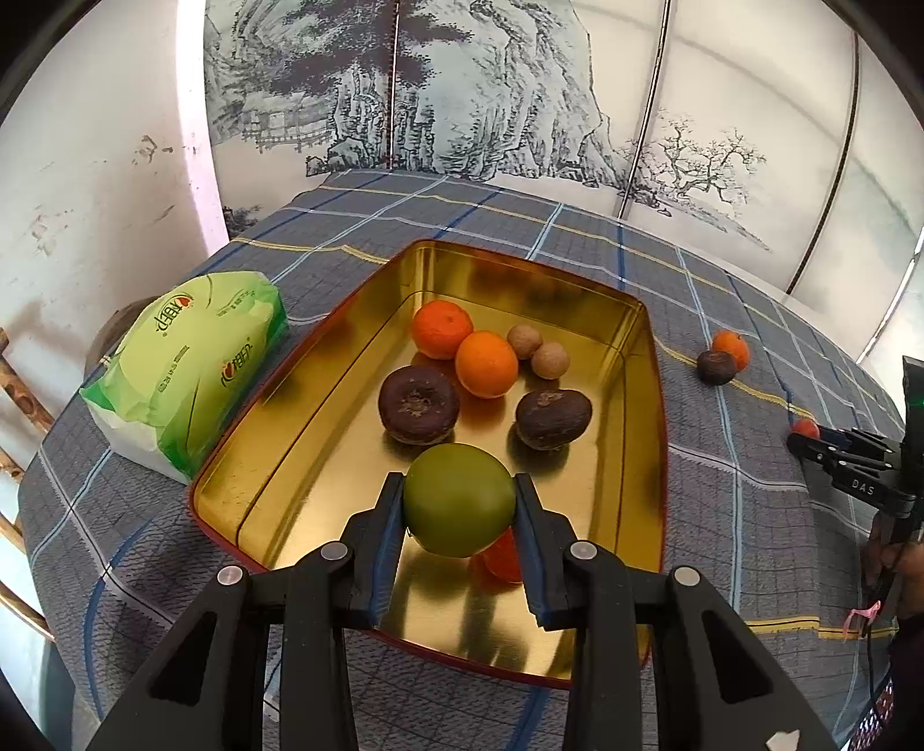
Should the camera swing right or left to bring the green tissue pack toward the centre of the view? Left.
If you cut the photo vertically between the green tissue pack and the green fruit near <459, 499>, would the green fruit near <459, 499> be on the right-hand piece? Yes.
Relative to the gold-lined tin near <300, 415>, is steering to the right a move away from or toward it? Away from.
